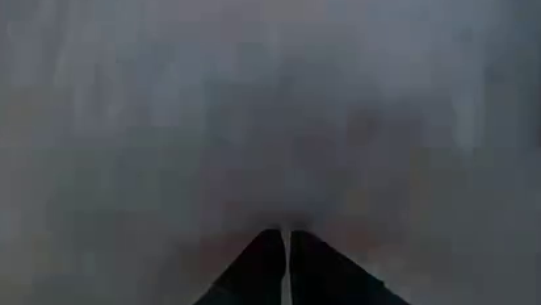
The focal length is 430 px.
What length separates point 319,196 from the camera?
0.12 metres

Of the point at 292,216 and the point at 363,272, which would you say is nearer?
the point at 363,272

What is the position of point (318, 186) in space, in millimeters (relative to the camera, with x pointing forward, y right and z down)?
(124, 14, 10)

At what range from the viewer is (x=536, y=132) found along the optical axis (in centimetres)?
12.9

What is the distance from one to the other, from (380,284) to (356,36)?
0.265 ft

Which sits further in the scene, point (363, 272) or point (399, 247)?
point (399, 247)

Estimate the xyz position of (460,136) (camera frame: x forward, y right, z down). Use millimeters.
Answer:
(127, 55, -5)

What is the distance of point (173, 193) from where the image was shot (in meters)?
0.12

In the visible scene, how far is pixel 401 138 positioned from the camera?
0.13 meters

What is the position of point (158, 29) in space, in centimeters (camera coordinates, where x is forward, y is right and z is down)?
(13.1, -3.5, -3.8)

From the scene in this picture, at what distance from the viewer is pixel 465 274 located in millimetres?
122

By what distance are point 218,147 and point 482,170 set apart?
77 millimetres

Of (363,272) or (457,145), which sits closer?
(363,272)

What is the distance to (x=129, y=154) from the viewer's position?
0.412ft

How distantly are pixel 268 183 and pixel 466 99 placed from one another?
0.06m

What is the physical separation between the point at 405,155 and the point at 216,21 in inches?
2.71

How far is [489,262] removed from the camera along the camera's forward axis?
0.12 metres

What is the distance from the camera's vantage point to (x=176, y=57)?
0.13 meters

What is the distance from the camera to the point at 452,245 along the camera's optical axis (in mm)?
123

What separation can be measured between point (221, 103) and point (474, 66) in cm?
7.5

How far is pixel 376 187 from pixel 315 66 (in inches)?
1.56
